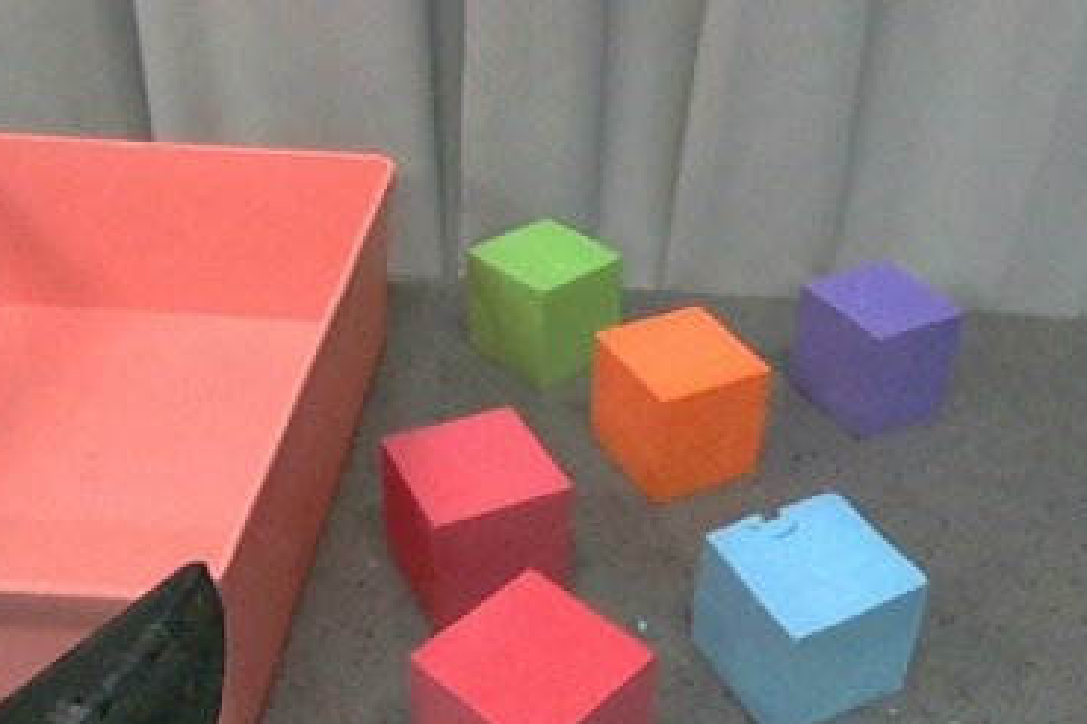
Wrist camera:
[request] Judging by the photo, is the marked blue block seen at (807, 601) more to the left or more to the right than the pink cube seen at (530, 695)?
[reply] right
[request] The purple cube seen at (878, 335) is the goal: which vertical direction on screen gets the marked blue block seen at (807, 601) there?
[reply] up
[request] With respect to the pink cube seen at (530, 695), what is the relative position of the purple cube seen at (878, 335) along the camera's left/right, up/down and forward/back axes? (in meters)
[reply] right by 0.158 m, up by 0.125 m, forward by 0.198 m
[request] Is the purple cube seen at (878, 335) too wide for fingers limited to a 0.042 m opening? (yes/no)
[reply] yes
[request] Quick check: is the marked blue block seen at (807, 601) less than 0.2 m wide? (yes/no)
[reply] yes
